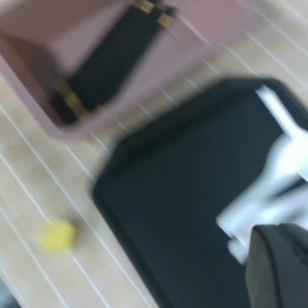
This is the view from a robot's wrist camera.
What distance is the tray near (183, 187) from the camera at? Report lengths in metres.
0.505
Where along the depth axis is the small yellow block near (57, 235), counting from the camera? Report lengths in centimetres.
45.3
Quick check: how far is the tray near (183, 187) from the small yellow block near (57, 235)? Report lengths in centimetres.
16.9
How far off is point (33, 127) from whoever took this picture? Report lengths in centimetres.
52.7
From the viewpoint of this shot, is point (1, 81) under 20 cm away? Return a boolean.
false
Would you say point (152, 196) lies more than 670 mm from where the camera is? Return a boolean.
false
